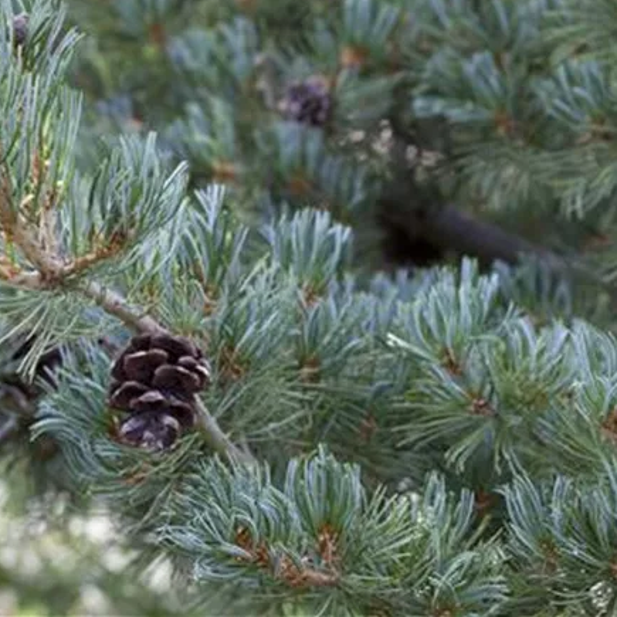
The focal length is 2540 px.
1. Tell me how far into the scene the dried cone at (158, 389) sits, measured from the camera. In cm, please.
128.1 centimetres
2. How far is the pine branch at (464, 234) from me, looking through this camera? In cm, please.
185.9 centimetres
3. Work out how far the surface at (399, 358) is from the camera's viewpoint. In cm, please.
142.2 centimetres
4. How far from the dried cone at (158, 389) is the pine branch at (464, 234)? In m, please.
0.619 metres
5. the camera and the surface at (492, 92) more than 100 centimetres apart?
yes
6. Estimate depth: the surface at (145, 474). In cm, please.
134.0 centimetres
